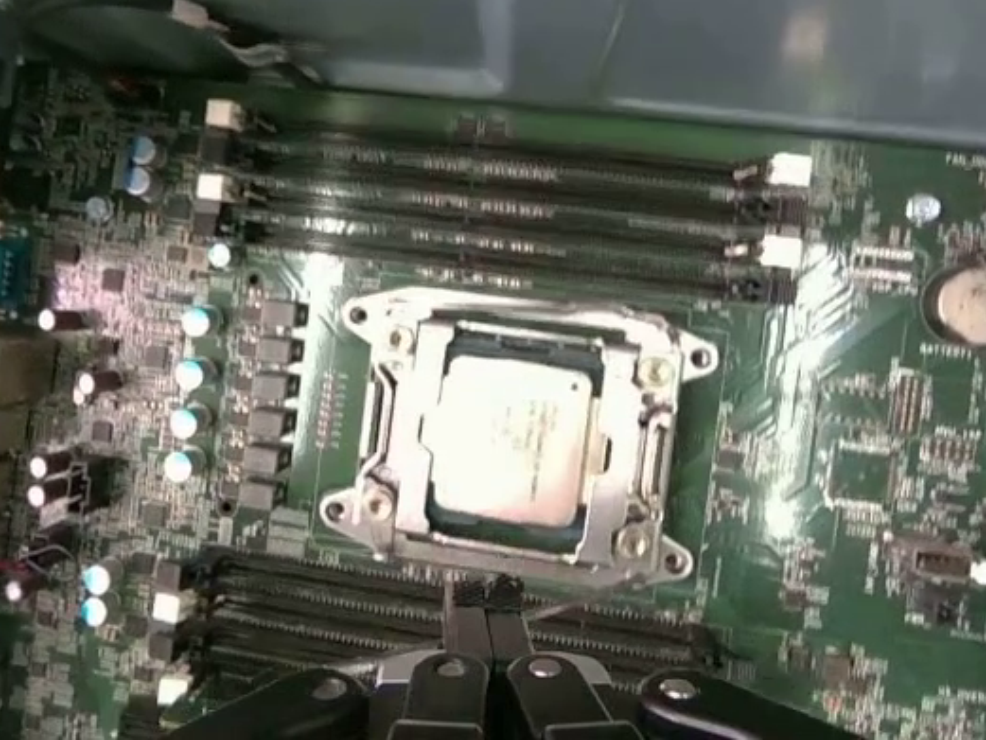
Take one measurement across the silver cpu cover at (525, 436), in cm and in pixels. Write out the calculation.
Physical span ~ 8.2 cm
Edge pixels: (367, 416), (671, 455)
Span in the image = sqrt((671 - 367)**2 + (455 - 416)**2) = 306 px
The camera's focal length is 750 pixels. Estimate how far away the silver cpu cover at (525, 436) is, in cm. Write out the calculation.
Depth = focal length * physical span / span in the image = 750 * 8.2 / 306 = 20.1 cm
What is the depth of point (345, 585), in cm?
21.1
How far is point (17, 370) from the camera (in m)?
0.206
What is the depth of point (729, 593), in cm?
20.1
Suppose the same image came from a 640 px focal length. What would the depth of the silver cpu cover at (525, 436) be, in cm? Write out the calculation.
Depth = focal length * physical span / span in the image = 640 * 8.2 / 306 = 17.2 cm
